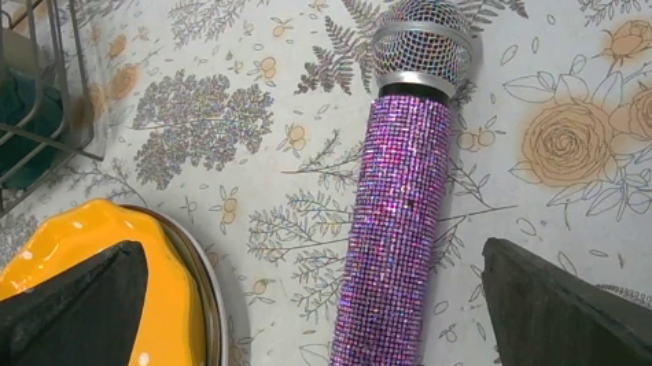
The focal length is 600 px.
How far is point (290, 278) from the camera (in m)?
0.33
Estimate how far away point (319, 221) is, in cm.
33.2
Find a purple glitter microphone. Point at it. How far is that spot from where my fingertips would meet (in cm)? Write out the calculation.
Where the fingertips would meet: pixel (312, 255), depth: about 14.9 cm
Purple glitter microphone: pixel (424, 51), depth: about 27.5 cm
Forward = object depth - fingertip depth = 27.5 - 14.9 = 12.6 cm
Right of the fingertips: about 5.1 cm
Down from the fingertips: about -7.9 cm
Straight-line distance = sqrt(forward^2 + right^2 + down^2) = sqrt(12.6^2 + 5.1^2 + (-7.9)^2) = 15.7 cm
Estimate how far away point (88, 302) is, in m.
0.11
